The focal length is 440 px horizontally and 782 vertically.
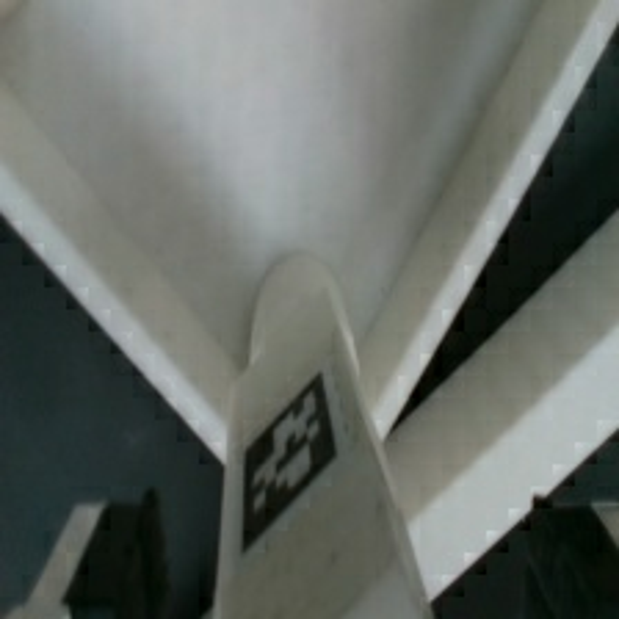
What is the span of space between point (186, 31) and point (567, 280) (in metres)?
0.14

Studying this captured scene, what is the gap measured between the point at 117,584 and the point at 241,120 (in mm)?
90

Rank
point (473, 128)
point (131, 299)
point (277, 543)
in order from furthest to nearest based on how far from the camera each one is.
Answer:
point (473, 128) → point (131, 299) → point (277, 543)

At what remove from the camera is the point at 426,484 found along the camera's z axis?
0.478ft

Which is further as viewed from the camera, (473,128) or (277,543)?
(473,128)

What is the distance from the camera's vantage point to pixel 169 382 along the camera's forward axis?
12.3cm

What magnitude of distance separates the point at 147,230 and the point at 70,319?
33mm

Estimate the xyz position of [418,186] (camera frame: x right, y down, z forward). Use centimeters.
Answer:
(3.5, -2.2, 14.7)

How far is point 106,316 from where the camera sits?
0.12 m

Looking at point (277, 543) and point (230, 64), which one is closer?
point (277, 543)

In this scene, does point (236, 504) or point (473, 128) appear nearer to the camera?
point (236, 504)

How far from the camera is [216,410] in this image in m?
0.13

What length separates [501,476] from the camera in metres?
0.14

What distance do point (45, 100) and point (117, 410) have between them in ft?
0.20

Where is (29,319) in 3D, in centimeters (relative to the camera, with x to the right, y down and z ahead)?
(-9.5, 0.3, 14.5)

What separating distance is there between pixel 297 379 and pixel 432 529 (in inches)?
2.65

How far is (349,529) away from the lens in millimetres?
68

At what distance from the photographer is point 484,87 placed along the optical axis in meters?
0.14

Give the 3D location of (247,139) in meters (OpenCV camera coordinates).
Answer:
(-0.021, -0.030, 0.139)

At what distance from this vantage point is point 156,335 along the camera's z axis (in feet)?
0.40

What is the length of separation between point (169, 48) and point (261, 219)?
0.04 metres

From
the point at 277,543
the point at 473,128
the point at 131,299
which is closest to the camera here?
the point at 277,543

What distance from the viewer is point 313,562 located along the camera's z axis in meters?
0.07
